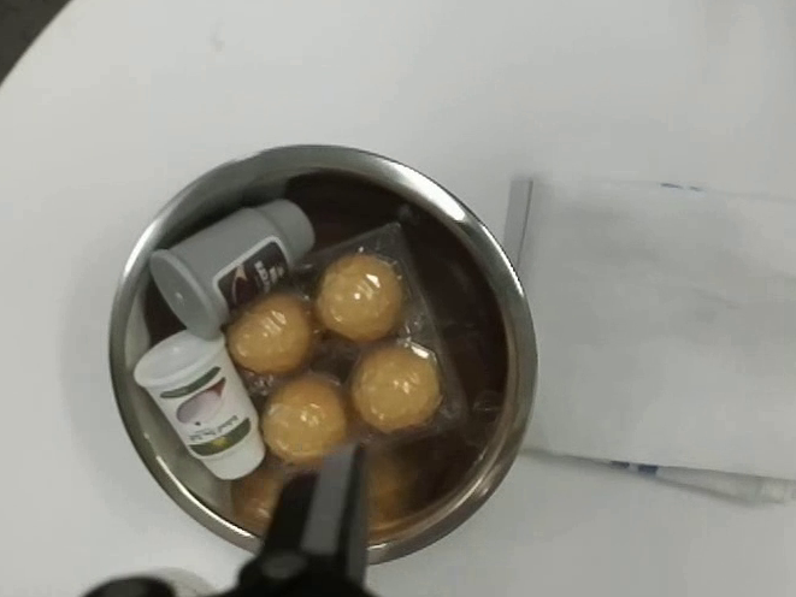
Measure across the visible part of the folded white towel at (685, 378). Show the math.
Physical size ≈ 14.9 cm
Edge pixels: (672, 480), (711, 192)
Size in the image = √((711 − 672)² + (480 − 192)²) = 291 px
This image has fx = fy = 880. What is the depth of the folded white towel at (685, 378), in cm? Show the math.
Distance = focal length × physical size / size in the image = 880 × 14.9 / 291 = 45.1 cm
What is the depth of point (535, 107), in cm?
44.2
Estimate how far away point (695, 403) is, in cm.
44.6
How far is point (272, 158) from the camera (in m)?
0.419
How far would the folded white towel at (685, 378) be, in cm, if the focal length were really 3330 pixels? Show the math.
Distance = focal length × physical size / size in the image = 3330 × 14.9 / 291 = 170.5 cm
